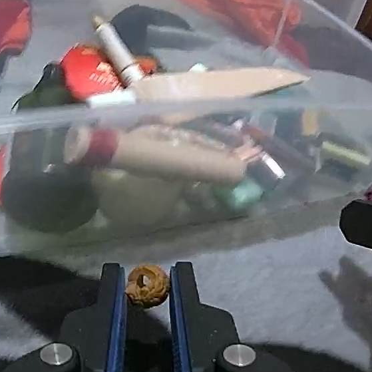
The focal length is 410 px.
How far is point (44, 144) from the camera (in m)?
0.13
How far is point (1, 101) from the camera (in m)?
0.25
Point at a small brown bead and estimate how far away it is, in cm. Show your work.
Pixel: (146, 285)
Endpoints: (147, 265), (147, 308)
Span in the image = 308 - 265 = 43 px
Physical span: about 1.3 cm
Distance = focal length * physical span / span in the image = 410 * 1.3 / 43 = 12.4 cm
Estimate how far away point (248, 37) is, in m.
0.31
